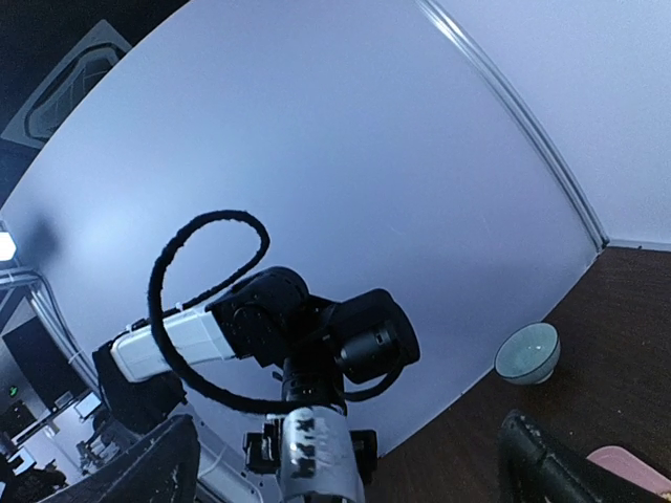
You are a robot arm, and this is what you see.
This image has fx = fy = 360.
Who's farther from the camera here, pixel (x=93, y=21) or pixel (x=346, y=182)? Tell me briefly. Answer: Comparing pixel (x=93, y=21) with pixel (x=346, y=182), the object at greater depth is pixel (x=93, y=21).
How far into the scene is pixel (x=467, y=64), counting from the camera? Tell me briefly. Answer: Relative to the camera, pixel (x=467, y=64) sits at a depth of 60.5 centimetres.
Length of the straight line joining pixel (x=543, y=419) and pixel (x=315, y=421)? Tell me briefly. Answer: A string stretched from pixel (x=543, y=419) to pixel (x=315, y=421) would measure 40.2 centimetres.
